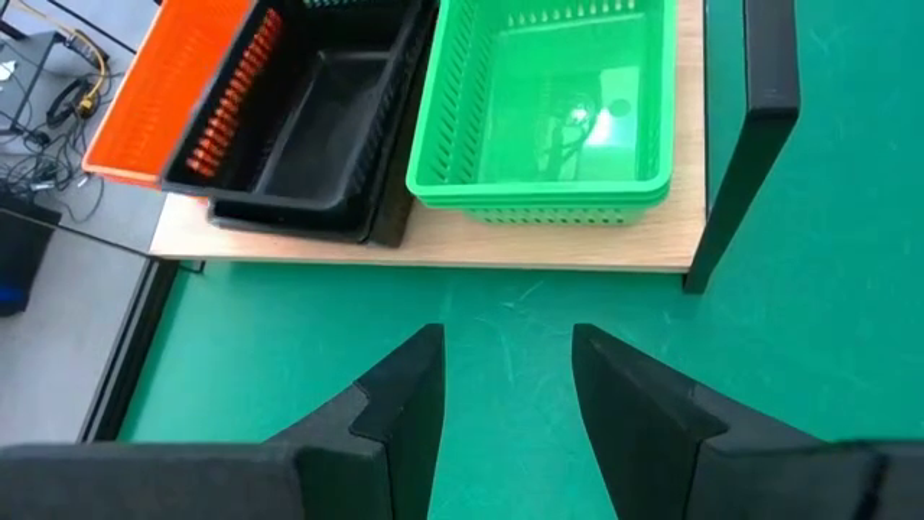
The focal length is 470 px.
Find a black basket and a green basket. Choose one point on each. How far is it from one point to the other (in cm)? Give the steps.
Black basket: pixel (280, 146), depth: about 33.9 cm
Green basket: pixel (543, 139), depth: about 27.3 cm
Offset in the image plane: about 18.0 cm
Depth offset = 33.9 - 27.3 = 6.6 cm
Total distance = sqrt(offset in the image plane^2 + depth offset^2) = sqrt(18.0^2 + 6.6^2) = 19.2 cm
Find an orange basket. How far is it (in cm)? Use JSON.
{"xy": [191, 36], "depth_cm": 35.6}
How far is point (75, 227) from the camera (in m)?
1.825
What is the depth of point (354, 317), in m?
0.340
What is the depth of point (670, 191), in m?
0.246
